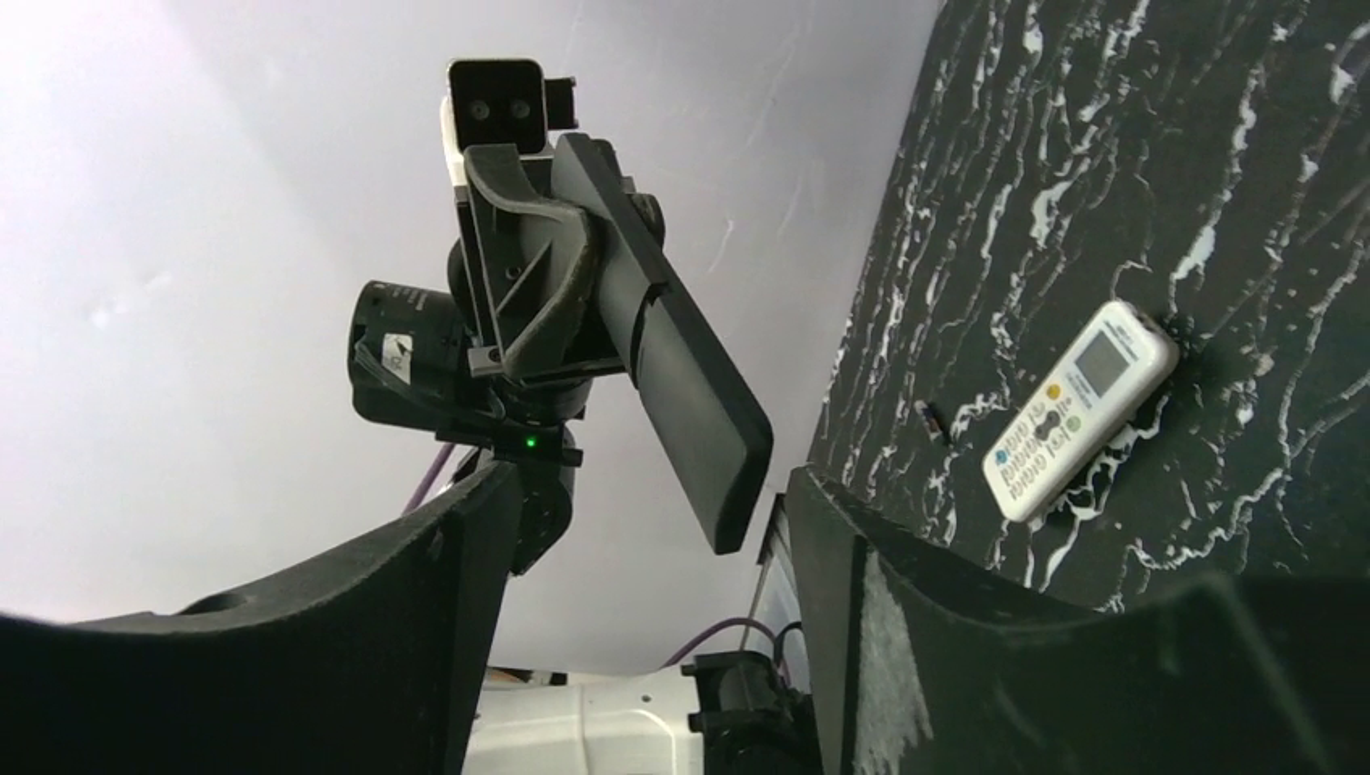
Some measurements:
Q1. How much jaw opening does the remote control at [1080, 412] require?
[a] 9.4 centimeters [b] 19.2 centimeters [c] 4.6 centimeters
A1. c

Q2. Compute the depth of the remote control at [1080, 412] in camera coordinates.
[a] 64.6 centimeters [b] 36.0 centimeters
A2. b

